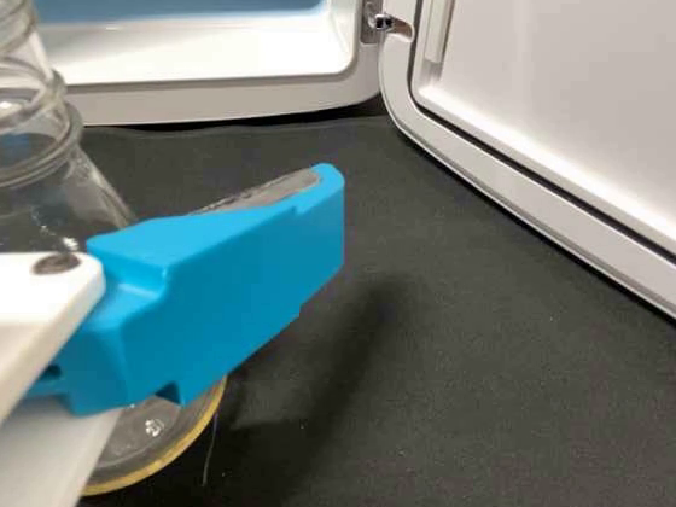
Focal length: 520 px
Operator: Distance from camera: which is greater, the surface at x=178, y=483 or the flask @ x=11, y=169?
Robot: The surface at x=178, y=483 is deeper.
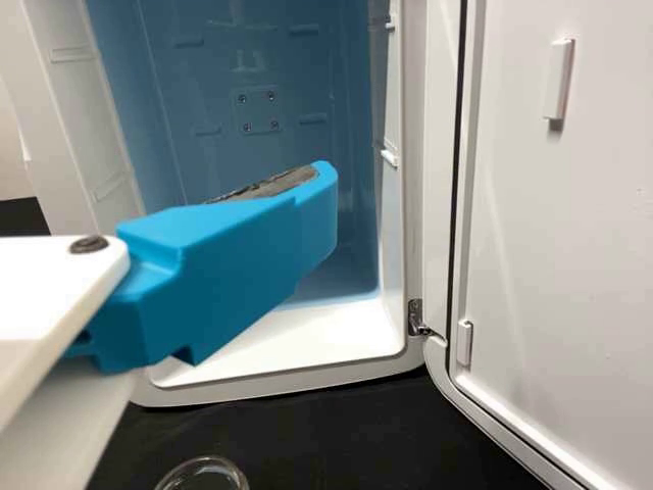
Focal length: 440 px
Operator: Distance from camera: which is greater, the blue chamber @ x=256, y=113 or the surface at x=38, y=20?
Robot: The blue chamber @ x=256, y=113 is deeper.
